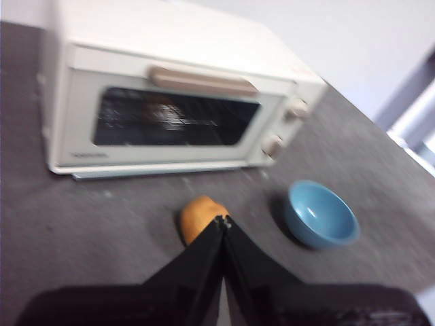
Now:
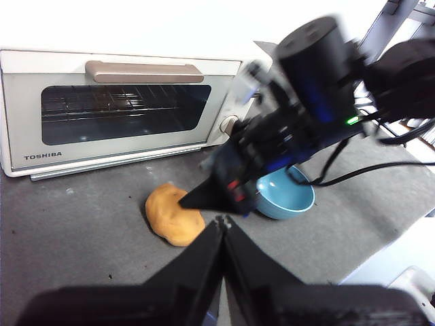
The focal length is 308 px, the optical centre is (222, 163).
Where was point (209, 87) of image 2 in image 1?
[257, 104]
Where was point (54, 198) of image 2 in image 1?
[92, 199]
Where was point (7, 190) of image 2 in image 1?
[49, 186]
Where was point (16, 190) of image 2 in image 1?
[58, 187]
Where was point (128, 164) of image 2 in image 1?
[167, 174]
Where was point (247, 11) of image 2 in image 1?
[293, 40]
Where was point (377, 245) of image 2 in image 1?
[421, 292]
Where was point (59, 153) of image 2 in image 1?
[104, 155]
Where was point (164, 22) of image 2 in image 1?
[220, 37]
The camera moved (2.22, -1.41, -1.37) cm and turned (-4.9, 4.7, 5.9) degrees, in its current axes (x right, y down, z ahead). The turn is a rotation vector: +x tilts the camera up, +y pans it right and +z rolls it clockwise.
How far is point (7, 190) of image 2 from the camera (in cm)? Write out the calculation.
In image 1: (49, 186)
Lens distortion: small
Without the rotation = (49, 186) rotated by (4.9, -4.7, -5.9) degrees = (17, 180)
Shift in x = 17 - 7 = 10 px
Pixels from centre = 17 - 222 = -205 px
Depth = (focal length * move right - pixels from centre * move ahead) / shift = (308 * 2.22 - (-205) * (-1.37)) / 10 = (683.76 - 280.85) / 10 = 402.91 / 10 = 40.3 cm
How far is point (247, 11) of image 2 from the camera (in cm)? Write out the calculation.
In image 1: (293, 40)
Lens distortion: small
Without the rotation = (293, 40) rotated by (4.9, -4.7, -5.9) degrees = (254, 5)
Shift in x = 254 - 247 = 7 px, too small to triangulate
Depth by eye ~ 100.4 cm
